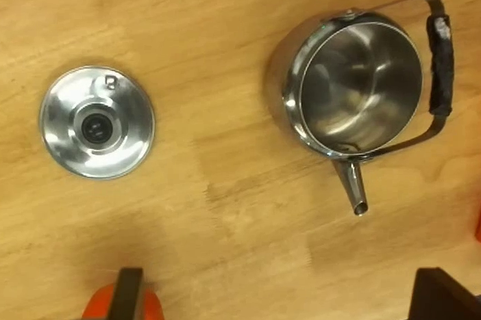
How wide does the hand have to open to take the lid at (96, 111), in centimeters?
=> 9.4 cm.
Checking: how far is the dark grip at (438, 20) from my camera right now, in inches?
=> 14.5 in.
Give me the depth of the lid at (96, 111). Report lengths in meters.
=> 0.409 m.
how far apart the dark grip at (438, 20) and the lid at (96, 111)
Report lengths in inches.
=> 10.5 in.
